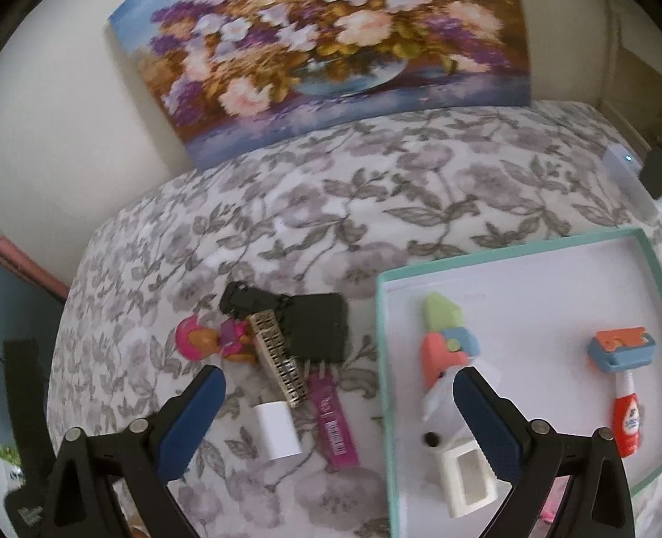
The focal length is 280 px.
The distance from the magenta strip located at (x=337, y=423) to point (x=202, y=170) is 46.9 centimetres.
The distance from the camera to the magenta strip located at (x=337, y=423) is 17.7 centimetres.
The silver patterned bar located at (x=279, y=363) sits 19.6 centimetres from the camera.
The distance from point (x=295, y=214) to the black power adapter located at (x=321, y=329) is 15.2 centimetres.
